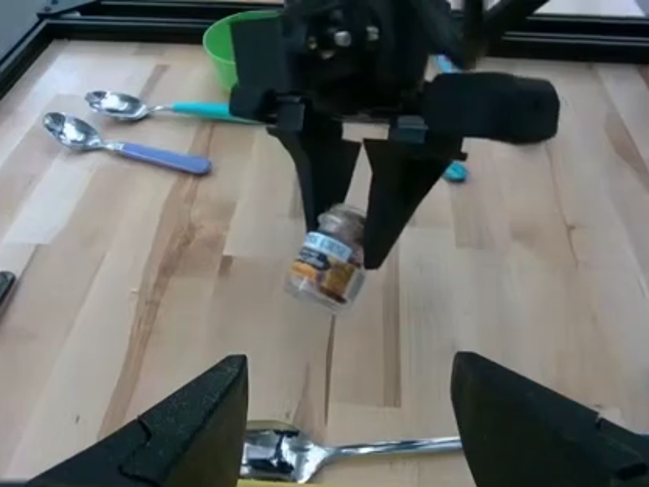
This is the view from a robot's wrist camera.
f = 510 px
The jar at pixel column 326, row 267 sits 6 inches from the gripper's fingertips.
